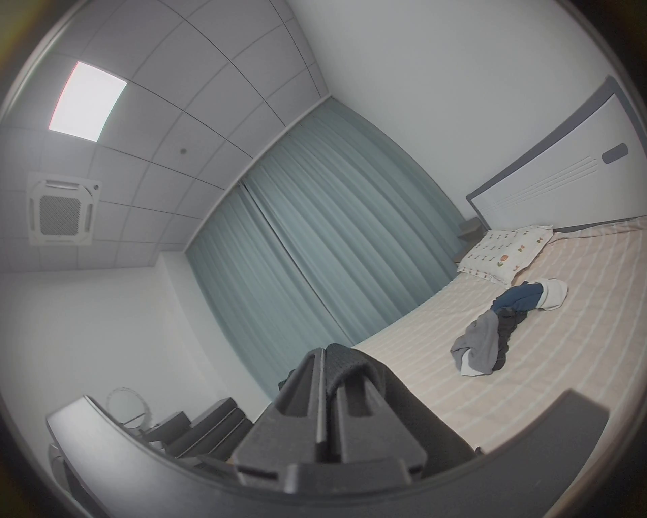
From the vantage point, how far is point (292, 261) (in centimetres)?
195.9

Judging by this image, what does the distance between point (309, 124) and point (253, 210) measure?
134.1cm

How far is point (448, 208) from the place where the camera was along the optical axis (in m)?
1.48

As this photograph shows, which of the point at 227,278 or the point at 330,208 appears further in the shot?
the point at 227,278

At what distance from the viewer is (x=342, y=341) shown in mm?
1776

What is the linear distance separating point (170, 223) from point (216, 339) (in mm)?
1775

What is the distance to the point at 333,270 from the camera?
1.83 m

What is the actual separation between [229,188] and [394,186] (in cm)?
214.2

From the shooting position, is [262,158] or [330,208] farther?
[262,158]

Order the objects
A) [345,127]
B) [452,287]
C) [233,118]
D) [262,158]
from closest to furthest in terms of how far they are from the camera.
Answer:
[452,287]
[233,118]
[345,127]
[262,158]

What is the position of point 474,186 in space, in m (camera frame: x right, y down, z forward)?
(1.163, -0.556, 1.013)

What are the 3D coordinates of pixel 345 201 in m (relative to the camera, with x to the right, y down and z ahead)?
(0.243, -0.607, 1.779)

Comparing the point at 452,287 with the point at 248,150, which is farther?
the point at 248,150

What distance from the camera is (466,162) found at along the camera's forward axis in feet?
3.03

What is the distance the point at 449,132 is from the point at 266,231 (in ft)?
6.63

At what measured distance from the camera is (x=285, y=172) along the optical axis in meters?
1.99

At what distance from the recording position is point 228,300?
226.5cm

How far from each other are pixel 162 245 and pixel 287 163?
2245 mm

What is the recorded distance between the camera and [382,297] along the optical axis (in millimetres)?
1680

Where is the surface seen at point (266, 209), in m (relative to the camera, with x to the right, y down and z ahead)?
(-0.692, -0.613, 2.057)

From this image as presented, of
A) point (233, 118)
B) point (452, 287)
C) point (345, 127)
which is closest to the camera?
point (452, 287)

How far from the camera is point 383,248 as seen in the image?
1.68 meters

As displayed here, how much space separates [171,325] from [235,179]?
2.34m
